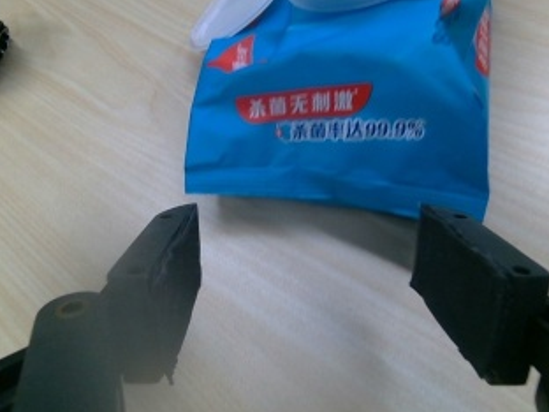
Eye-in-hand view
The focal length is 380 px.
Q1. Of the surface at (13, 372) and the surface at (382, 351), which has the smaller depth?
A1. surface at (13, 372)

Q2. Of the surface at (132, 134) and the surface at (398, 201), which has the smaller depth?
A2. surface at (398, 201)

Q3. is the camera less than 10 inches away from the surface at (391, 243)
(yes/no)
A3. Yes

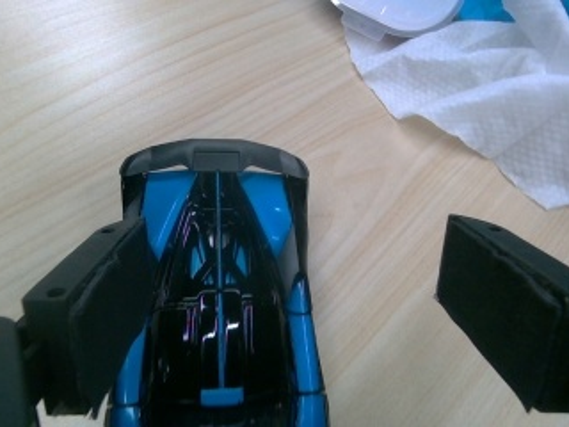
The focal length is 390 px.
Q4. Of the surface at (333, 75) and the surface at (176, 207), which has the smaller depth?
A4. surface at (176, 207)

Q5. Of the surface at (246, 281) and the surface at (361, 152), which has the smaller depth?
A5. surface at (246, 281)

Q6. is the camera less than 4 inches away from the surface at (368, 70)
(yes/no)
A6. No

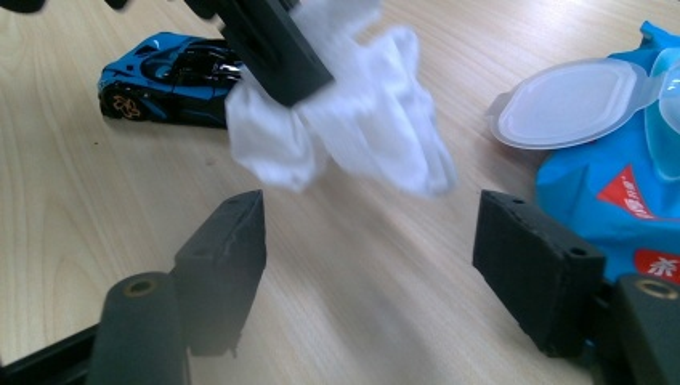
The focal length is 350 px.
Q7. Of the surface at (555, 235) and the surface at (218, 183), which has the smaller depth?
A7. surface at (555, 235)

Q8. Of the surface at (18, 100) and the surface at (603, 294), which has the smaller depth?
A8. surface at (603, 294)

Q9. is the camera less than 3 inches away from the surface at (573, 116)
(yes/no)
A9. No

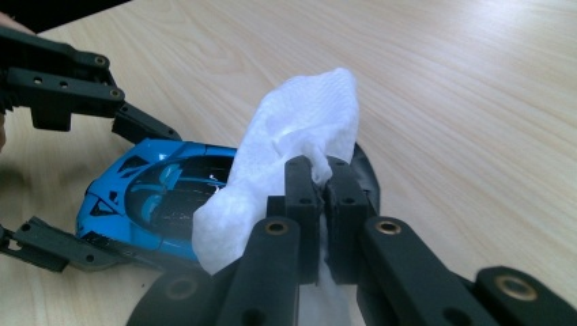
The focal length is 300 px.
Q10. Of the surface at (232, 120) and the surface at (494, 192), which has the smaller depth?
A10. surface at (494, 192)

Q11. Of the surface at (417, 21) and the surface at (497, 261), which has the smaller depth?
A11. surface at (497, 261)

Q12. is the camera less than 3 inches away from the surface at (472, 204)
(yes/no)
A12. No

